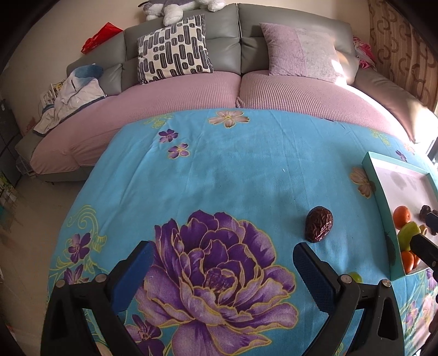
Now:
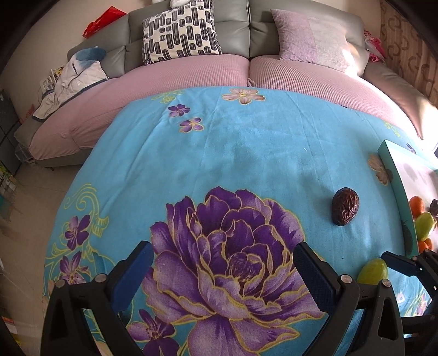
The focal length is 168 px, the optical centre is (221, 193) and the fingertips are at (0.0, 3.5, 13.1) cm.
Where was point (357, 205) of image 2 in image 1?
[329, 223]
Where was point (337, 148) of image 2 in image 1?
[316, 165]
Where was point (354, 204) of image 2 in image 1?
[326, 222]
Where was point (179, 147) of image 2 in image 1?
[167, 173]
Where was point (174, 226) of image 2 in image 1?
[161, 244]
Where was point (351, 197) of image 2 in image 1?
[322, 216]
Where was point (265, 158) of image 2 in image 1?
[243, 182]
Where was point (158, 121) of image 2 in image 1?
[149, 147]
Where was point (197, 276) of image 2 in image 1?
[179, 287]
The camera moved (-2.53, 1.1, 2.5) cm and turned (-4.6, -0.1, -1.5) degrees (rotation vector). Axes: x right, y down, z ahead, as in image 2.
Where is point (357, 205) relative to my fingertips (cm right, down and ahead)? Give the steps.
Same point in image 1: (329, 223)
Lens distortion: too large to triangulate
Estimated depth ≈ 14.3 cm
Right of the camera ≈ 15.2 cm
Down from the camera ≈ 1.4 cm
From the fingertips = (right, down, depth) - fingertips = (15.2, 1.4, 14.3) - (0.0, 3.5, 13.1) = (15.2, -2.1, 1.2) cm
If I closed now, would that point be between the fingertips? no
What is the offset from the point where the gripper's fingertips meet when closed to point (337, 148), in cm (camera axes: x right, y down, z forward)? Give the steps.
Same point in image 1: (316, 165)
Lens distortion: too large to triangulate
Estimated depth ≈ 22.0 cm
Right of the camera ≈ 18.8 cm
Down from the camera ≈ -7.3 cm
From the fingertips = (right, down, depth) - fingertips = (18.8, -7.3, 22.0) - (0.0, 3.5, 13.1) = (18.8, -10.8, 8.9) cm
If I closed now, would that point be between the fingertips? no
